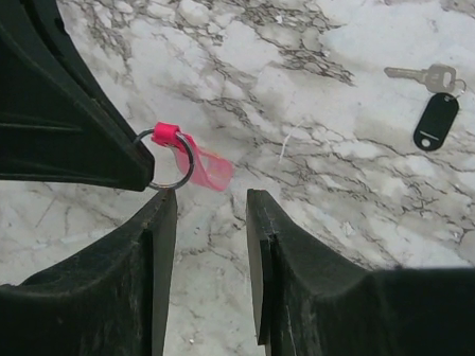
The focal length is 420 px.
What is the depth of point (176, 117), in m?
0.365
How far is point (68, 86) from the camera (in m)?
0.171
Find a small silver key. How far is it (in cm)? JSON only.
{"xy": [438, 79], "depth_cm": 32.4}
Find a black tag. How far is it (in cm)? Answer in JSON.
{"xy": [441, 111], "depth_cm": 31.4}
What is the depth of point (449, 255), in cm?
28.5
